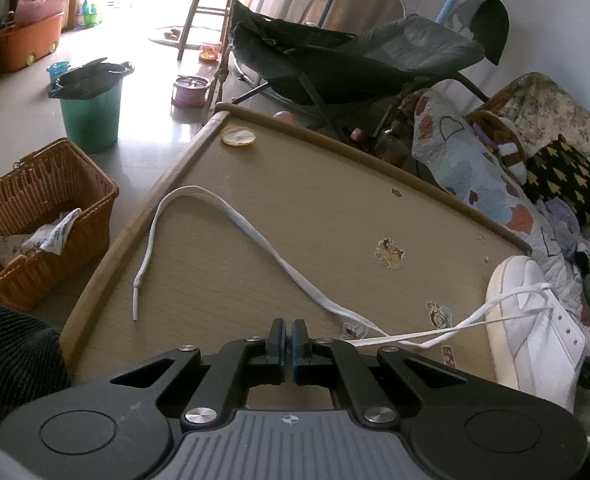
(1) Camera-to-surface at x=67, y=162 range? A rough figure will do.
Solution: The z-distance from the camera to the surface at x=67, y=162 is 606 millimetres.
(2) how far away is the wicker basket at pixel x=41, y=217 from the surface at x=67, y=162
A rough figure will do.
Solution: The segment joining the surface at x=67, y=162 and the wicker basket at pixel x=41, y=217 has a length of 165 millimetres.
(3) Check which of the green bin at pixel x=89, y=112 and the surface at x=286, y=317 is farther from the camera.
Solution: Of the green bin at pixel x=89, y=112 and the surface at x=286, y=317, the more remote from the camera is the green bin at pixel x=89, y=112.
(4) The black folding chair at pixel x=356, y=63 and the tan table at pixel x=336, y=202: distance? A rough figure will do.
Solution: As the crow flies, the black folding chair at pixel x=356, y=63 to the tan table at pixel x=336, y=202 is 652 millimetres.
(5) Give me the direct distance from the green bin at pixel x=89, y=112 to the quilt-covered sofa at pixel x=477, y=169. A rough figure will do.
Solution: A string stretched from the green bin at pixel x=89, y=112 to the quilt-covered sofa at pixel x=477, y=169 would measure 1246 millimetres.
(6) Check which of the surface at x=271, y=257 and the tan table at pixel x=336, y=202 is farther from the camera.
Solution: In this photo, of the surface at x=271, y=257 and the tan table at pixel x=336, y=202, the more distant one is the tan table at pixel x=336, y=202.
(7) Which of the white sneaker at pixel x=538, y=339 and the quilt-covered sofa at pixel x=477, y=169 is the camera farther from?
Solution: Looking at the white sneaker at pixel x=538, y=339 and the quilt-covered sofa at pixel x=477, y=169, the one further back is the quilt-covered sofa.
